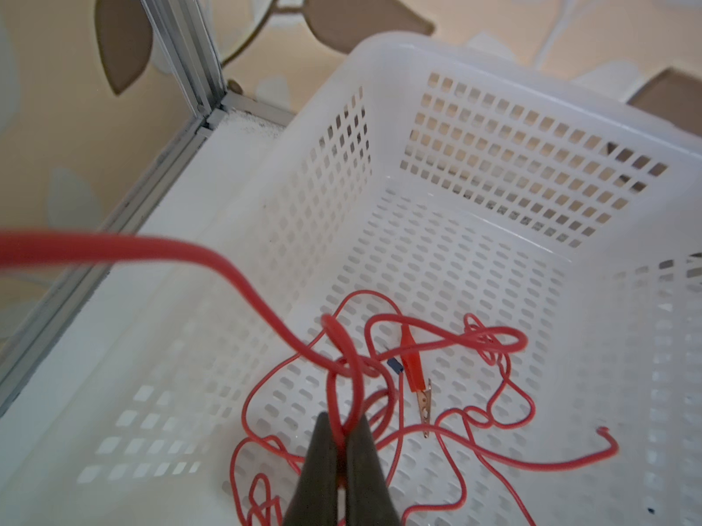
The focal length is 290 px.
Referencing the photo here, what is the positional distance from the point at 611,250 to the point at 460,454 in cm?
18.3

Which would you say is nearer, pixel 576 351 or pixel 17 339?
pixel 576 351

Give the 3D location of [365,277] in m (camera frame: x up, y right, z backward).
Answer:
(-0.011, 0.011, -0.244)

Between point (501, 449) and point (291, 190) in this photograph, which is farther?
point (501, 449)

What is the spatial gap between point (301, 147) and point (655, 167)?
22.5 cm

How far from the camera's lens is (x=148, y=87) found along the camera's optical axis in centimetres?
29.2

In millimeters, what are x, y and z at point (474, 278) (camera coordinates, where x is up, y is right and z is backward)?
(-12, 103, -249)

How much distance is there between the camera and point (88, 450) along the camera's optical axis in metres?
0.110

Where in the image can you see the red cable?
(486,339)

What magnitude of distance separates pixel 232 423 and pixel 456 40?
0.301 meters

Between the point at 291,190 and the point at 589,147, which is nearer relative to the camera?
the point at 291,190

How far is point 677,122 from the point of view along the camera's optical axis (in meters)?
0.216

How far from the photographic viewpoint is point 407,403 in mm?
209

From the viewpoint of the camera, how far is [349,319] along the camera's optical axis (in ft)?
0.752

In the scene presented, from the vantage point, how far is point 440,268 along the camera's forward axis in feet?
0.821

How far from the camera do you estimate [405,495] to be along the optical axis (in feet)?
0.618

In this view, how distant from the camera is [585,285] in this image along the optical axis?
0.239 meters

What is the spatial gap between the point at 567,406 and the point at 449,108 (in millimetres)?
214
